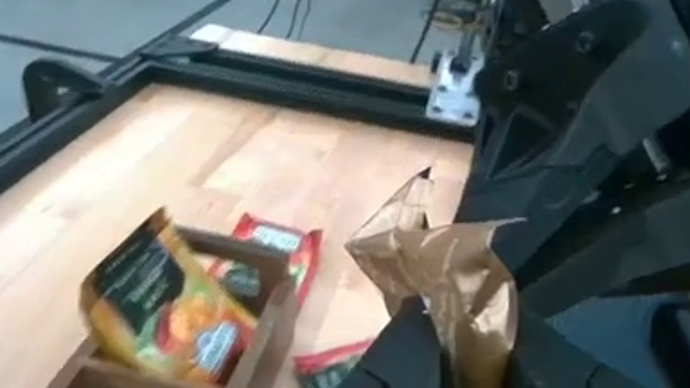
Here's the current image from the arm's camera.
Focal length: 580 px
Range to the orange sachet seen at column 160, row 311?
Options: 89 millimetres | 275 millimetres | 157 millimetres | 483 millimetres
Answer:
275 millimetres
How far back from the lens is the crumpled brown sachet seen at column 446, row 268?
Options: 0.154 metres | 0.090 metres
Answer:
0.090 metres
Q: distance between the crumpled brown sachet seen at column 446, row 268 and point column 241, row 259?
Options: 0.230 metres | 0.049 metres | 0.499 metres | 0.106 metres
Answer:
0.230 metres
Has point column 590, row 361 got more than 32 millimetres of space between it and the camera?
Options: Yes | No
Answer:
Yes
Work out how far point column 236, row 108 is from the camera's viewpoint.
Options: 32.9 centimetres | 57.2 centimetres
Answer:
57.2 centimetres
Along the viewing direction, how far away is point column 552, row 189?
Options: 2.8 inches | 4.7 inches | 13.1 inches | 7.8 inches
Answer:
4.7 inches
